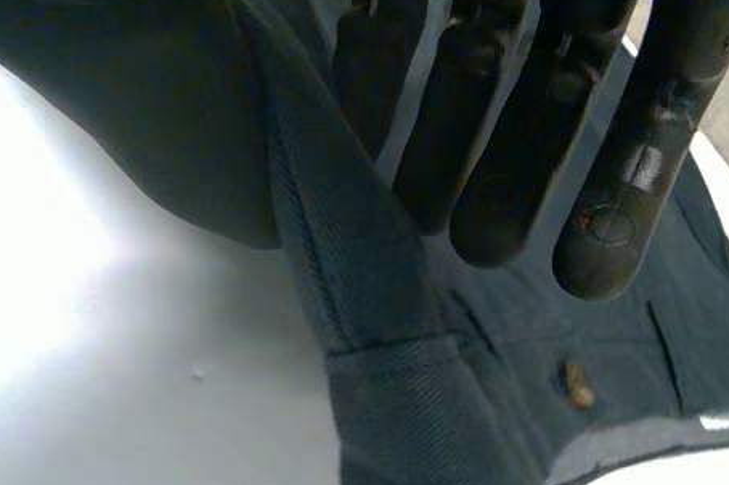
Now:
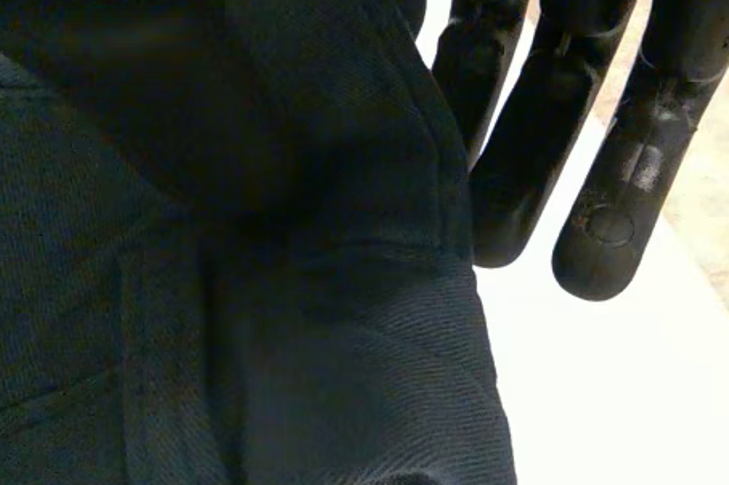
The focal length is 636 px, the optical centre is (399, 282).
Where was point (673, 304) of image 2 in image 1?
out of view
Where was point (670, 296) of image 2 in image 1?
out of view
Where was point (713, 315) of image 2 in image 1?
out of view
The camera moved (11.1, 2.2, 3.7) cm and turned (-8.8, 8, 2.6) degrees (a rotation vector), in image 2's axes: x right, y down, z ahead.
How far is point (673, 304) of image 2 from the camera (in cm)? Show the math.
Match in image 1: out of view, so can't triangulate
Depth by eye ≈ 53.3 cm
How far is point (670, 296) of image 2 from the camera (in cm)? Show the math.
Match in image 1: out of view, so can't triangulate
Depth by eye ≈ 53.5 cm
